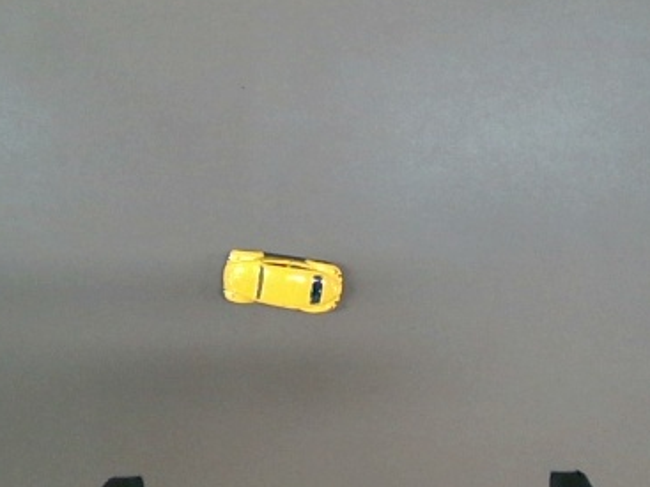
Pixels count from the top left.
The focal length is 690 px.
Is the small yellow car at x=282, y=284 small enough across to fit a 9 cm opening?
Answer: Yes.
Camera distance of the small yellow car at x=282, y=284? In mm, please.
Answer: 585 mm.
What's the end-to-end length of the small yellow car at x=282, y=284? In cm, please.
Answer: 10.3 cm.
